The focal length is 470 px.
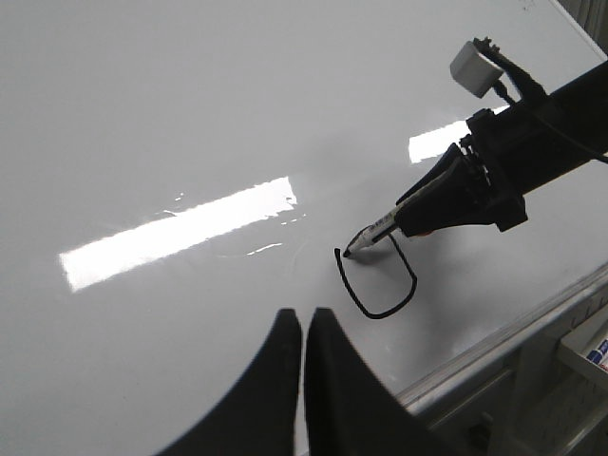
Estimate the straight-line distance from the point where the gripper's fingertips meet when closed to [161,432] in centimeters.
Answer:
22.0

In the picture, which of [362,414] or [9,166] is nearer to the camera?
[362,414]

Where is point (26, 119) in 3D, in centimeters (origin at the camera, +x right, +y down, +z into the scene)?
(-20.1, -6.5, 34.1)

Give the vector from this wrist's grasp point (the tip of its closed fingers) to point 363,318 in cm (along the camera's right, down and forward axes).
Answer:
(4.9, 5.7, 26.8)

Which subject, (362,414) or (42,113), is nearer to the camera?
(362,414)

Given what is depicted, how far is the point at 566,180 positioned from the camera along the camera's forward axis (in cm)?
57.0

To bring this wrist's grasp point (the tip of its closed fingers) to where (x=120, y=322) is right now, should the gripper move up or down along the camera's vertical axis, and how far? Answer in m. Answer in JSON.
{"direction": "down", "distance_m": 0.041}

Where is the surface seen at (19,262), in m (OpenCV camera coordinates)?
(-0.179, 0.034, 0.297)

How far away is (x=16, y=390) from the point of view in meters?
0.27

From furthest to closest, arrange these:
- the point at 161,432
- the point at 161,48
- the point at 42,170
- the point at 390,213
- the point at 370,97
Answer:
1. the point at 370,97
2. the point at 161,48
3. the point at 390,213
4. the point at 42,170
5. the point at 161,432

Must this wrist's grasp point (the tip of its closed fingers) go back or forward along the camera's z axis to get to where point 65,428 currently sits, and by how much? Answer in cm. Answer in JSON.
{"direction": "forward", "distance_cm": 15.7}

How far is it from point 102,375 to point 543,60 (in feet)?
2.16

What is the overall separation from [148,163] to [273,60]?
0.18 m

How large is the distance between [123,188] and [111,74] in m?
0.11

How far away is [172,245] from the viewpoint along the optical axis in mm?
349

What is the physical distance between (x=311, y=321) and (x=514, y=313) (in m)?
0.40

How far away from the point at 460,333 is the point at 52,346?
31.5 cm

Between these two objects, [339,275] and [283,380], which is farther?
[339,275]

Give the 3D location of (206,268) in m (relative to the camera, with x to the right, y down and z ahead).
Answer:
(-0.073, 0.044, 0.348)

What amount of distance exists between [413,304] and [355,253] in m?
0.07

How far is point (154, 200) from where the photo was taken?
35.5 centimetres

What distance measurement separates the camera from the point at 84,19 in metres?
0.40

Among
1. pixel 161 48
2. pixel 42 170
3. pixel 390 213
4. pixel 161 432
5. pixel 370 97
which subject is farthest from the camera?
pixel 370 97

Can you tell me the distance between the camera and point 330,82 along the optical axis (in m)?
0.49

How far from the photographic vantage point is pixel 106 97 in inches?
14.86

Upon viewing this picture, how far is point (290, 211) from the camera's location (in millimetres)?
404

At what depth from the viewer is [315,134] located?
0.45 metres
